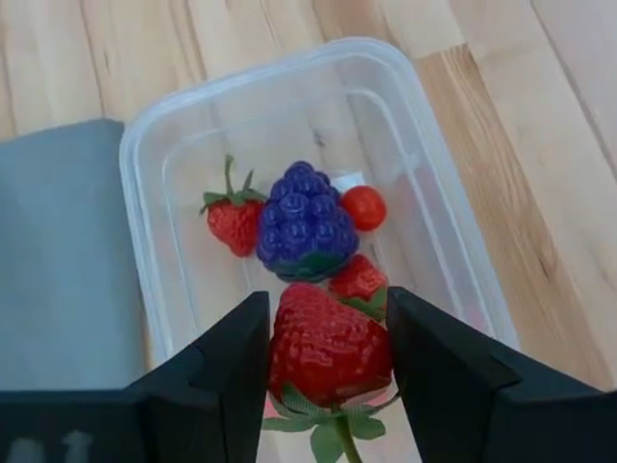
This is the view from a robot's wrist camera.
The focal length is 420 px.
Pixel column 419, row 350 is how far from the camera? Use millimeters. Approx. 83 millimeters
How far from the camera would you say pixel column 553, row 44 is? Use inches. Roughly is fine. Approx. 10 inches
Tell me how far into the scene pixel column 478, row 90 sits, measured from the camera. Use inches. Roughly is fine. Approx. 10 inches
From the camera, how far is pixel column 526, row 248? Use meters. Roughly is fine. Approx. 0.23 meters
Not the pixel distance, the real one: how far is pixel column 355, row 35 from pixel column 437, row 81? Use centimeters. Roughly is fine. Approx. 6 centimeters
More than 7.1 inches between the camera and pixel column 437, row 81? Yes
